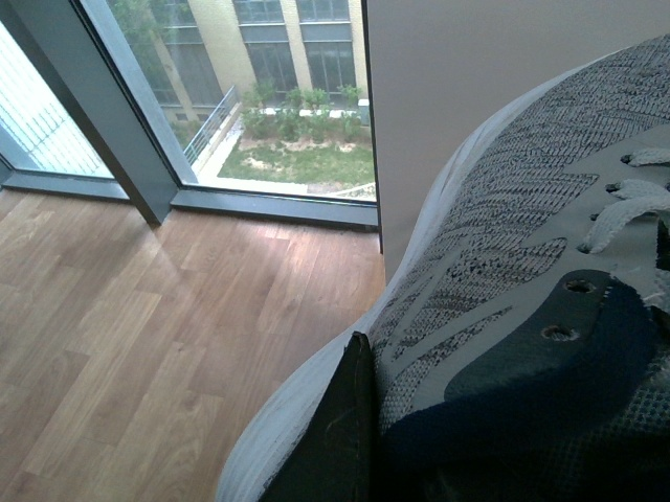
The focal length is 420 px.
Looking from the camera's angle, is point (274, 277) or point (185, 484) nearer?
point (185, 484)

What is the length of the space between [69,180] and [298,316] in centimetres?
119.6

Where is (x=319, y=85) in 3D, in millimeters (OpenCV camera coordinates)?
(-37, -431, 1047)

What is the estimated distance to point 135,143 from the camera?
1.26m

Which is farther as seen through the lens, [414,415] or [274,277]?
[274,277]

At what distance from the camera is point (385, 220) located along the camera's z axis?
0.73m

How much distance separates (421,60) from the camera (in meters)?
0.49

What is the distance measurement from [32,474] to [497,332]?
1.21m

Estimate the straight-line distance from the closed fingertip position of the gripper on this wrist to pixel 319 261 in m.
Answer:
1.09

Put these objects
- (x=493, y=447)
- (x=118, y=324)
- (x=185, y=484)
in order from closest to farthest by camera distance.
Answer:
1. (x=493, y=447)
2. (x=185, y=484)
3. (x=118, y=324)

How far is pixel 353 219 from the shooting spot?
121.3 cm

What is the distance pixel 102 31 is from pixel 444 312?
1.30m

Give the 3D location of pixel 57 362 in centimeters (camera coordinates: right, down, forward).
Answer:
(-74.2, 28.4, 110.6)

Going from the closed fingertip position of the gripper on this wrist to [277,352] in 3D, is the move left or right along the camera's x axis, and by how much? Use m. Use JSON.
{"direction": "left", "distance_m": 0.147}

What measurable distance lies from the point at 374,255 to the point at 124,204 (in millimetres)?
959

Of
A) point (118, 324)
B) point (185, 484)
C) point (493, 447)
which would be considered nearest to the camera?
point (493, 447)

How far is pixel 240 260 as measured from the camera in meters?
1.24

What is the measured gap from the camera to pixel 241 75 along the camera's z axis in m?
1.11

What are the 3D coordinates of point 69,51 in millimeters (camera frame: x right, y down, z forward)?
(-652, -504, 1018)

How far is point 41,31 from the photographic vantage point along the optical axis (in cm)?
94.5

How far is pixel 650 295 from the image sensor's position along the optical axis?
2.61 inches

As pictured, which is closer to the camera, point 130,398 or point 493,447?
point 493,447

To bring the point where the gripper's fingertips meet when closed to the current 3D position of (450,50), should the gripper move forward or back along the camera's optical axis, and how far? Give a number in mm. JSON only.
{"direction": "forward", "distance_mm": 374}

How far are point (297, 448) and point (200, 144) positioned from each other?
4.633 feet

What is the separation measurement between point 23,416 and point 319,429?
1.27m

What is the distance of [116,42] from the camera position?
1.10m

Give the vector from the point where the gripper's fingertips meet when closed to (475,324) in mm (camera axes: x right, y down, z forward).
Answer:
(17, -9, -26)
